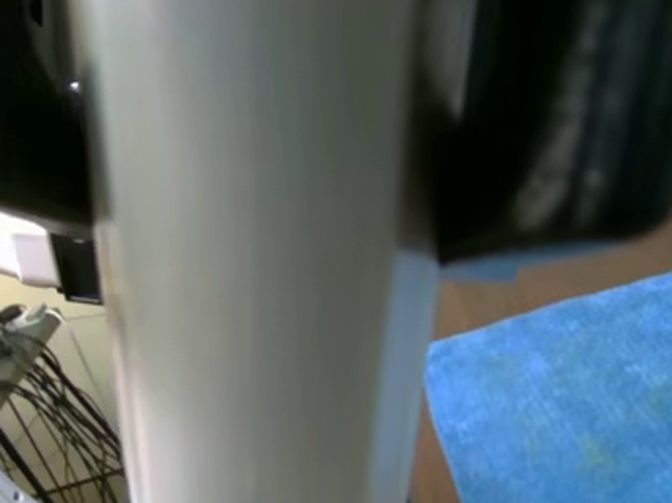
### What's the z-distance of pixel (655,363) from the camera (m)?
0.603 metres

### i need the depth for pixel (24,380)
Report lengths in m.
1.120 metres

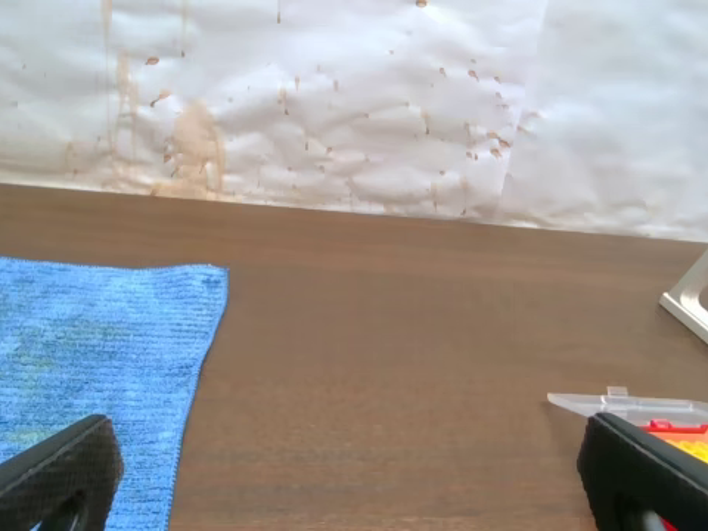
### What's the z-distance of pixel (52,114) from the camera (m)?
0.536 metres

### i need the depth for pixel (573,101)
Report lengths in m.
0.593 metres

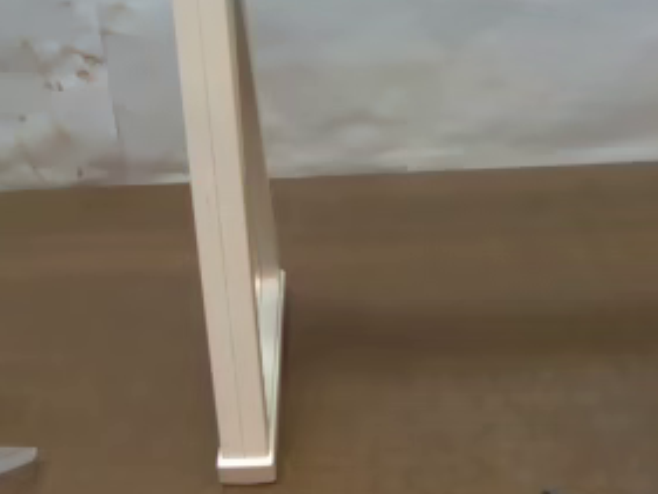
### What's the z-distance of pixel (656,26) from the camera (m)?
0.589 metres

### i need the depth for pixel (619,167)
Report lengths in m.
0.619 metres

